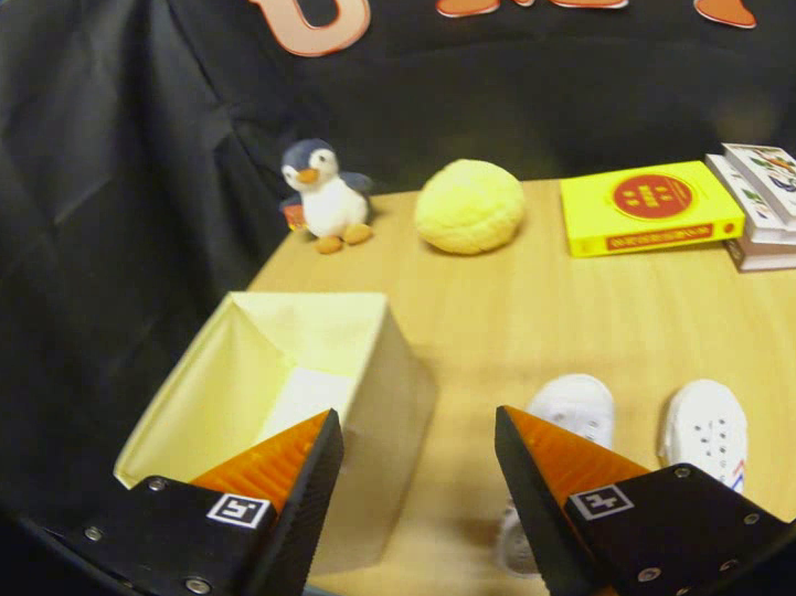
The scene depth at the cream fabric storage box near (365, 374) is 22.8 centimeters.
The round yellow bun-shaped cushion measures 15.6 centimeters across.
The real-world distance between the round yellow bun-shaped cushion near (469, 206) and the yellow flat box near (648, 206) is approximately 25.5 centimeters.
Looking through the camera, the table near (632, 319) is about 35.6 centimeters away.
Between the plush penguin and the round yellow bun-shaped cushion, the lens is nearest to the round yellow bun-shaped cushion.
